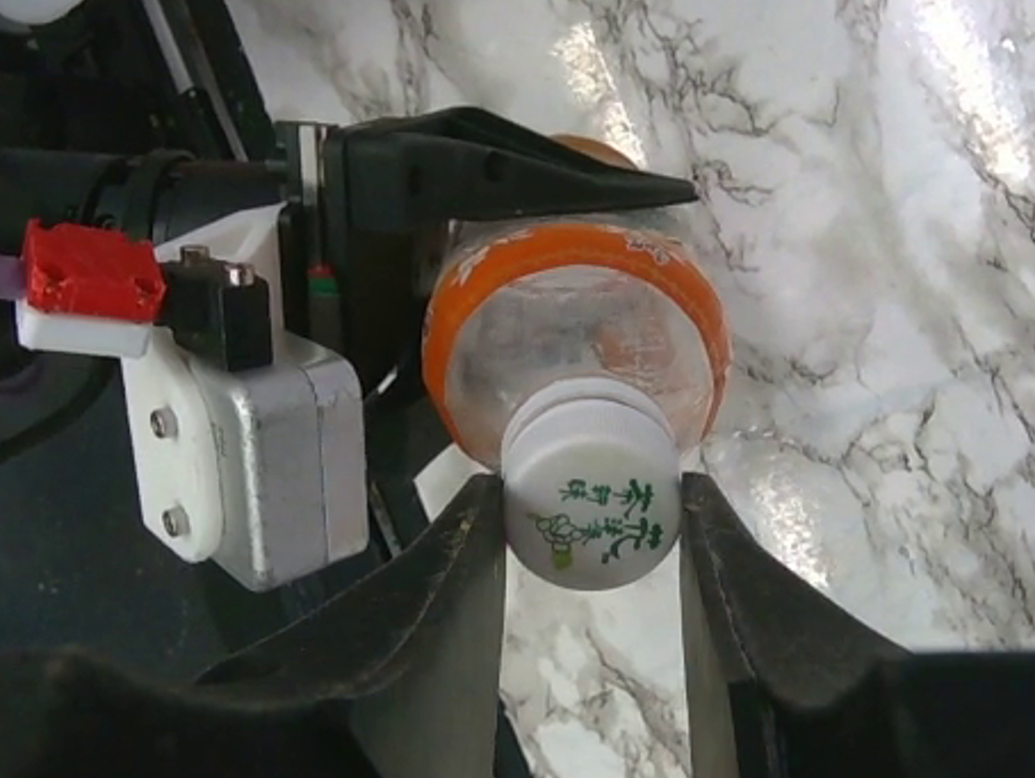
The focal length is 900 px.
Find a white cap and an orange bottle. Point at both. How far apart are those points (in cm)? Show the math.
White cap: at (589, 487), depth ≈ 13.6 cm
Orange bottle: at (571, 311), depth ≈ 18.2 cm
Offset across the image ≈ 3.0 cm
Depth offset = 18.2 - 13.6 = 4.6 cm
Distance = √(offset across the image² + depth offset²) = √(3.0² + 4.6²) = 5.5 cm
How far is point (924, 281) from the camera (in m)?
0.35
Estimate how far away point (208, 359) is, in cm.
15.7
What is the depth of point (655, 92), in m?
0.38
